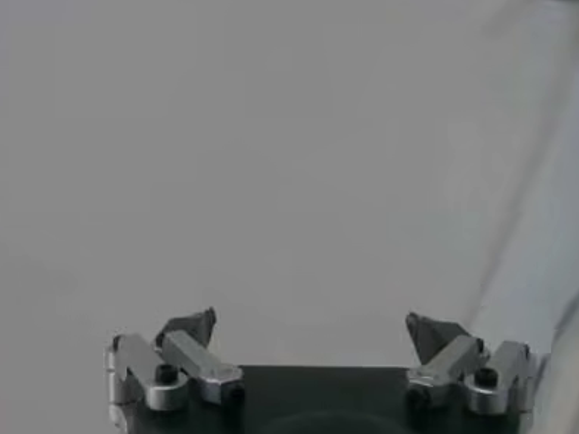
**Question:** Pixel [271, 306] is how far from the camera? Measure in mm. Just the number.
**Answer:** 624

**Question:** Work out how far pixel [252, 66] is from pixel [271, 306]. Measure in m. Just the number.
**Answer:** 0.301

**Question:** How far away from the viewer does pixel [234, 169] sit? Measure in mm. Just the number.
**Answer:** 607

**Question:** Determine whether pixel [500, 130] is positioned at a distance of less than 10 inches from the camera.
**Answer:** No

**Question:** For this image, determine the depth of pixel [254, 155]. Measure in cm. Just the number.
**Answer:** 60.2

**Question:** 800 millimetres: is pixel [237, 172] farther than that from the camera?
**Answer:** No

